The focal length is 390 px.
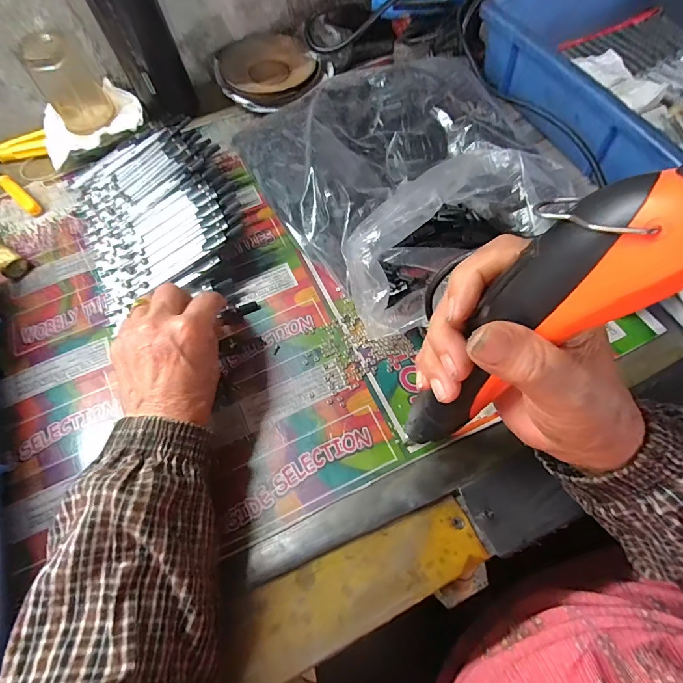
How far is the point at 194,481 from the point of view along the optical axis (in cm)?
24.3

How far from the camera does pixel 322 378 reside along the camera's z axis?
12.93 inches

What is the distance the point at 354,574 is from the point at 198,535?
0.11 metres

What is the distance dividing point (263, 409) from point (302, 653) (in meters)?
0.16

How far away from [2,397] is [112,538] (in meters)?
0.22

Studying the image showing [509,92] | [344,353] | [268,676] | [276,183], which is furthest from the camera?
[509,92]

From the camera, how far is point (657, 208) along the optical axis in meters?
0.11

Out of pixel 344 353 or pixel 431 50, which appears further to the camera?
pixel 431 50

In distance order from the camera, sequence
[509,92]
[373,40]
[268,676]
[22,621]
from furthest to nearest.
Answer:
[373,40], [509,92], [268,676], [22,621]

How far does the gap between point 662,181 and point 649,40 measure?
0.60m

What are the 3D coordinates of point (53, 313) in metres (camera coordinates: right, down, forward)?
(-0.275, -0.026, 0.375)

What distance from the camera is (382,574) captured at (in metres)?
0.26

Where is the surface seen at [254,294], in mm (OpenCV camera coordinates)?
(-82, -44, 370)

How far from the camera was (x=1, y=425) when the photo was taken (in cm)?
32.4

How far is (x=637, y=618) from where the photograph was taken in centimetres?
28.0

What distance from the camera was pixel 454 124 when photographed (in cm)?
39.3

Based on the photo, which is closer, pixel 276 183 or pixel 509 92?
pixel 276 183

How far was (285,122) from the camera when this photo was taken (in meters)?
0.40

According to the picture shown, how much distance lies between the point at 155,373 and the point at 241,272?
6.10 inches

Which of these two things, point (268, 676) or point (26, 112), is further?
point (26, 112)

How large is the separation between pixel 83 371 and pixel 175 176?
8.09 inches

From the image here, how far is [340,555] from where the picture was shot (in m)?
0.27

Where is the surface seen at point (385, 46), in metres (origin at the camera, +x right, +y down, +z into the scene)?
(0.057, -0.387, 0.517)
